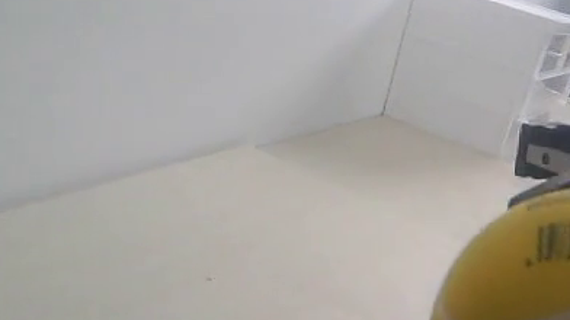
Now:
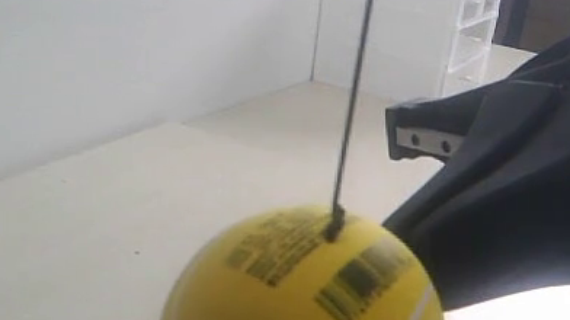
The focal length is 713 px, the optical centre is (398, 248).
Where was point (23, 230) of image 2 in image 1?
[100, 242]
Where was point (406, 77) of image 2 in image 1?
[478, 123]
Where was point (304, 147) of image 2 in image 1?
[374, 184]
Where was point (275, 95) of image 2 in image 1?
[347, 127]
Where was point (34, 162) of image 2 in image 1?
[114, 172]
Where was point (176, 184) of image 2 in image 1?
[249, 209]
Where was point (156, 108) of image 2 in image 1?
[234, 130]
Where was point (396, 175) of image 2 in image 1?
[463, 223]
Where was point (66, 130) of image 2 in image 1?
[148, 144]
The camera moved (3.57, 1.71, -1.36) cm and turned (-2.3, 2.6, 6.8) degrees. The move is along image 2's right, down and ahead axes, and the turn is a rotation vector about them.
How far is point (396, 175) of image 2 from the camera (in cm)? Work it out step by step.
In image 1: (463, 223)
Lens distortion: small
With the camera's turn undone = (463, 223) rotated by (2.3, -2.6, -6.8) degrees = (426, 189)
Parallax in x = 426 - 396 = 30 px
Pixels from centre = 426 - 398 = 28 px
Depth = (focal length * move right - pixels from centre * move ahead) / parallax = (713 * 3.57 - 28 * (-1.36)) / 30 = (2545.41 - (-38.08)) / 30 = 2583.49 / 30 = 86.1 cm
